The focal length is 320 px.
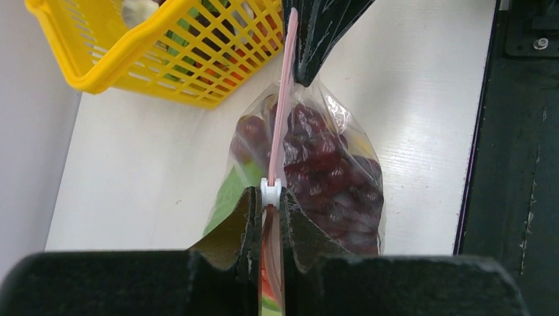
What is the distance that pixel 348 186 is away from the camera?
0.198 m

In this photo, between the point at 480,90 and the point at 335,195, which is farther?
the point at 480,90

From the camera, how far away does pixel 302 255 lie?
73 mm

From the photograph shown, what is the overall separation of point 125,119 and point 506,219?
617 millimetres

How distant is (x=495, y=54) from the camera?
1.314ft

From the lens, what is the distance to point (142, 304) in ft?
0.100

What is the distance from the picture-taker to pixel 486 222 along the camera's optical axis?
0.381 metres

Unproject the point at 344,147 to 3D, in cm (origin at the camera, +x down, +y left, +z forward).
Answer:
(-0.7, -4.0, 19.8)

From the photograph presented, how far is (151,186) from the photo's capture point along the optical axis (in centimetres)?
55.1

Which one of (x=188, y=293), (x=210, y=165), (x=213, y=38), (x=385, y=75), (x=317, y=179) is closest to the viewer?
(x=188, y=293)

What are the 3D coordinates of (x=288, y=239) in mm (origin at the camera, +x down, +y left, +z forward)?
(22, -2, 86)

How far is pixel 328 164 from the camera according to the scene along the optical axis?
19.1cm

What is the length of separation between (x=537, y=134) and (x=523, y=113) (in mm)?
29

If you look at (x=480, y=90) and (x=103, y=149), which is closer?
(x=480, y=90)

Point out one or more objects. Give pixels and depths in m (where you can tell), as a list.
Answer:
- zip-top bag (345, 136)
- thin pink-red zipper (282, 88)
- yellow lattice basket (119, 58): 0.289 m
- white bench (423, 81): 0.424 m

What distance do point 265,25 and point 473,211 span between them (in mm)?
348

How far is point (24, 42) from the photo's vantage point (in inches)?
21.11

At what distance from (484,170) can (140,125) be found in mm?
546
